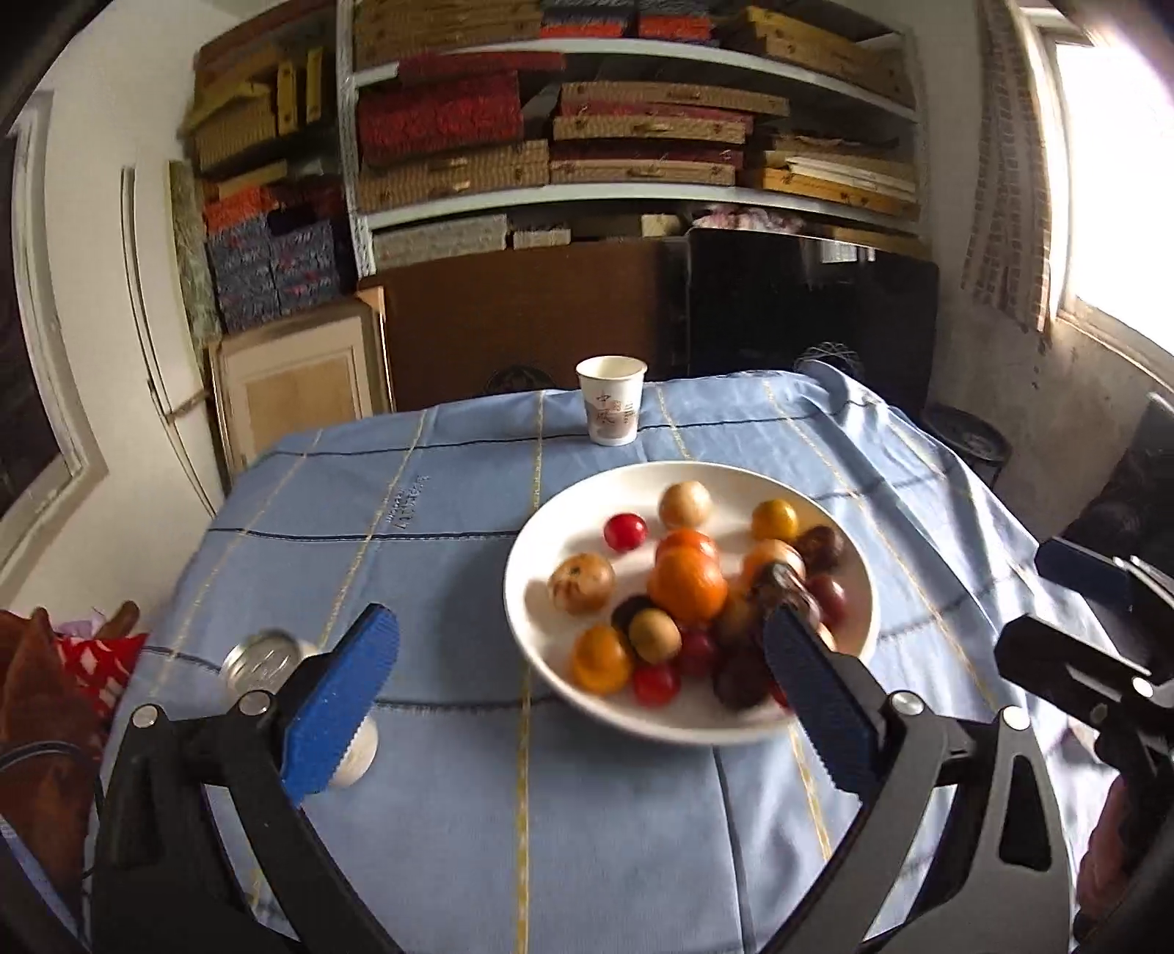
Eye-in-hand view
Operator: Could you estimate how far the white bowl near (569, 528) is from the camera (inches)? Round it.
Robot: roughly 14in
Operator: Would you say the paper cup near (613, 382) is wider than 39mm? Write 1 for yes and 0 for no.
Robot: 1
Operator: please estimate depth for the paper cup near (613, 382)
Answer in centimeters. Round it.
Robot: roughly 45cm
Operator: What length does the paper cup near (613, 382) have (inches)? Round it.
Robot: roughly 4in
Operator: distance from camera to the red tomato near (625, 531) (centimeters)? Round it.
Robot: roughly 33cm
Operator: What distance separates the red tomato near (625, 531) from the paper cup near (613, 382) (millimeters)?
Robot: roughly 179mm
